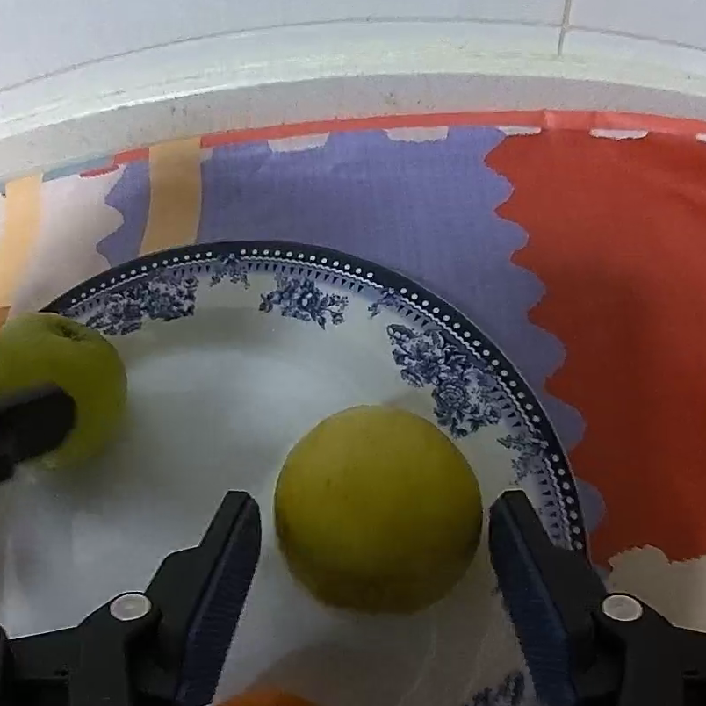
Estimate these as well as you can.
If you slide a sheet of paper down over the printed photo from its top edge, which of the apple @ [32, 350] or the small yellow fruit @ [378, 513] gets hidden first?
The apple

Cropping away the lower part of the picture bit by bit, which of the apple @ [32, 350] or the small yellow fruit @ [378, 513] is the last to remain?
The apple

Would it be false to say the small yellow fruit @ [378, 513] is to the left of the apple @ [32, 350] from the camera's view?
Yes

